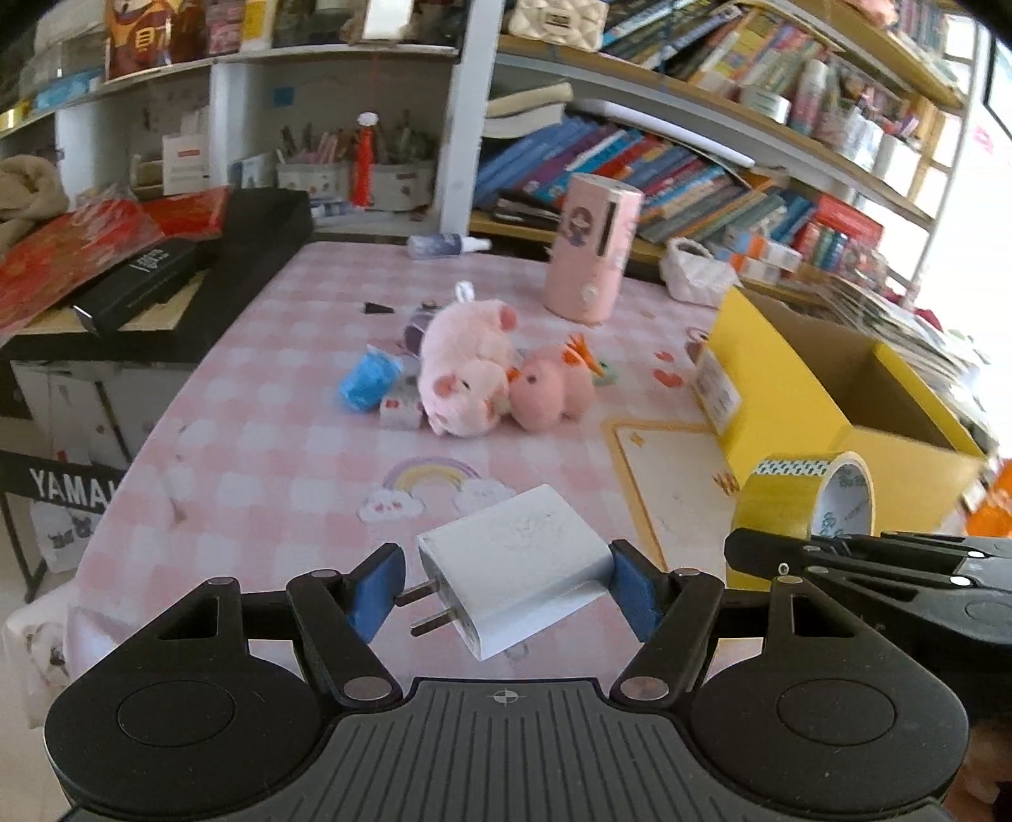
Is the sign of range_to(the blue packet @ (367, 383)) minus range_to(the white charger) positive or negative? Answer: positive
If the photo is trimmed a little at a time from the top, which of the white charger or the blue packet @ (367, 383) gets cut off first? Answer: the blue packet
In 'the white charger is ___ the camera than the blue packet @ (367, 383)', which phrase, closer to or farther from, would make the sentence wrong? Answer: farther from
